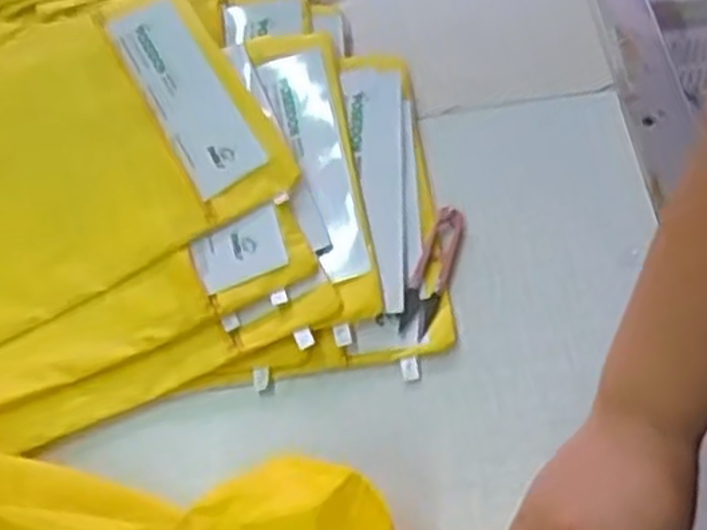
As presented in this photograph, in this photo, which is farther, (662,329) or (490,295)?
(490,295)

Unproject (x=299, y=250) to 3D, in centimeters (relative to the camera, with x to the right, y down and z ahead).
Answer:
(-3.5, -0.9, 60.9)

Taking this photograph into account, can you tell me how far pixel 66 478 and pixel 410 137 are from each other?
0.33m

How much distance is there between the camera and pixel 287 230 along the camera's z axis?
61.1 cm

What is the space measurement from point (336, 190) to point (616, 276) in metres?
0.20

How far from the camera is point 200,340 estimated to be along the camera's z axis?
1.944 ft

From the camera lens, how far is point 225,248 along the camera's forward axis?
0.62m

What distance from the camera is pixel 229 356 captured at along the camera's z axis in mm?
582

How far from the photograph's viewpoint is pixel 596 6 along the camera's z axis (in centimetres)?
74.8

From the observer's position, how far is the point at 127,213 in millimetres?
653

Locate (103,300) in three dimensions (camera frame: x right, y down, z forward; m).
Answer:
(-0.167, 0.024, 0.626)

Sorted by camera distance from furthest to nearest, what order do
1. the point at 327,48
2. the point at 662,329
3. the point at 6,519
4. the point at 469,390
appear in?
1. the point at 327,48
2. the point at 469,390
3. the point at 6,519
4. the point at 662,329

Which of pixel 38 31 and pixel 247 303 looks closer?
pixel 247 303

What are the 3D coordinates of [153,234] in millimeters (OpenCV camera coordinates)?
(-136, -20, 637)

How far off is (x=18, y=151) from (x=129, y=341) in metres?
0.20

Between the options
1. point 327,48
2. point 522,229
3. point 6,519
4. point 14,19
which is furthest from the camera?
point 14,19

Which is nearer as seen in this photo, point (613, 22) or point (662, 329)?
point (662, 329)

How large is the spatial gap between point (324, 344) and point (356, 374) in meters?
0.03

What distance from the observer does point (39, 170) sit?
2.260 ft

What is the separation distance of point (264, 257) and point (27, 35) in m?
0.33

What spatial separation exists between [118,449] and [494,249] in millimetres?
272

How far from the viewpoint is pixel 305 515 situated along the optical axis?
468 mm

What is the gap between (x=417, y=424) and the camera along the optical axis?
551mm
